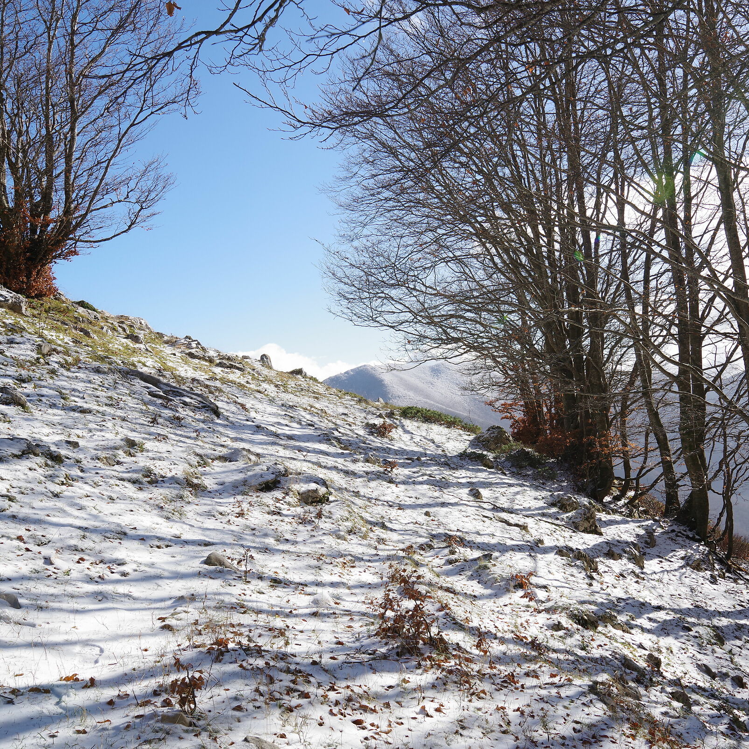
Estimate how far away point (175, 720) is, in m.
3.723
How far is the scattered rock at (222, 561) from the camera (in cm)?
620.0
